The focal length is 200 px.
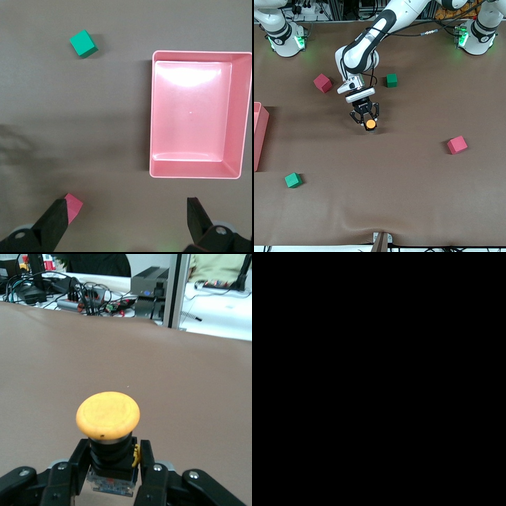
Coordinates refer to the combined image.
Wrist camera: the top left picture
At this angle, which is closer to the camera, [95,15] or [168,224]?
[95,15]

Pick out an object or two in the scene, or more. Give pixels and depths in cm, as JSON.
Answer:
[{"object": "pink bin", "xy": [242, 110], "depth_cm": 49.5}]

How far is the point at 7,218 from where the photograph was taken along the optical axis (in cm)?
72.0

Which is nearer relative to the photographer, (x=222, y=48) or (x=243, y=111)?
(x=243, y=111)

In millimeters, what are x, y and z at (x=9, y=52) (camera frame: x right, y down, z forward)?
(-334, -212, 605)

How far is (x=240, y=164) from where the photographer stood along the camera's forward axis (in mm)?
502

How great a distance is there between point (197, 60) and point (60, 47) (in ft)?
1.258

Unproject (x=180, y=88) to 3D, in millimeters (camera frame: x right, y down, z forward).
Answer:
(157, -108, 576)

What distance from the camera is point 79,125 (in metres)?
0.629

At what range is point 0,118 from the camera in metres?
0.648

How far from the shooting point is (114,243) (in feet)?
2.306

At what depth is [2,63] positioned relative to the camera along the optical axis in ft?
2.011

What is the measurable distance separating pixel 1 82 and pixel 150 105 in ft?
1.458

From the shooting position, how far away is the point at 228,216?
643 millimetres

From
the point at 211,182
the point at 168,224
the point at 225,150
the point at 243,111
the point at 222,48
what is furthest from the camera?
the point at 168,224

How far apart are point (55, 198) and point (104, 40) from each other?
0.523 m

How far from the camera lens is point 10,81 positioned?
2.039ft

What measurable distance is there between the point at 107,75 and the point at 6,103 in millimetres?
321
